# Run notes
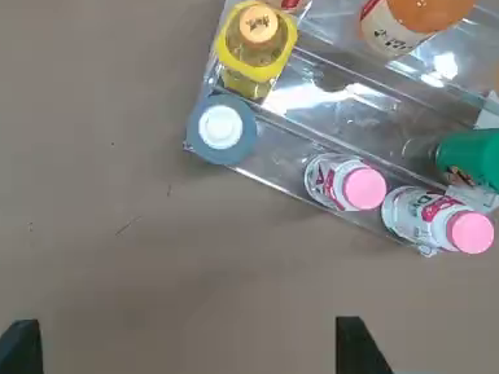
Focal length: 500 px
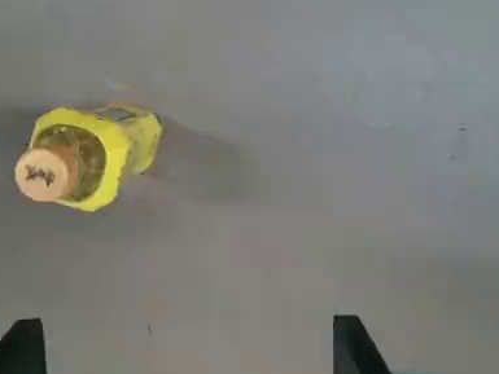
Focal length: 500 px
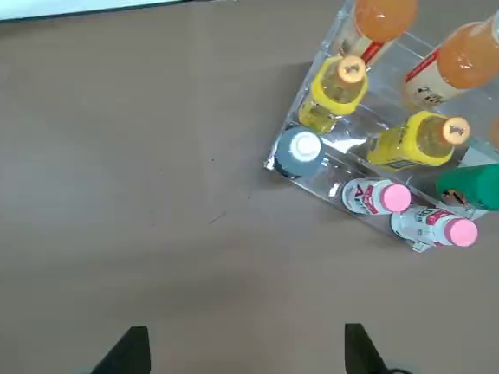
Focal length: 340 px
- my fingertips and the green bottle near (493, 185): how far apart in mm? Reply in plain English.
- My estimate: 423mm.
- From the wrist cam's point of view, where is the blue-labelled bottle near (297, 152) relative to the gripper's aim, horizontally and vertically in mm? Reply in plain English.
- The move is 45mm right and 96mm up.
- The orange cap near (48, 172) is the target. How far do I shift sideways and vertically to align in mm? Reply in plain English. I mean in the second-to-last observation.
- Roughly 83mm left and 27mm up.
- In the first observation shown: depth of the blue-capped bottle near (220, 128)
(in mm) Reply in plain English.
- 455mm.
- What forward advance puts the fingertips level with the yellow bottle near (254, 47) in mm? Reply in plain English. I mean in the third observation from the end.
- Close to 235mm.
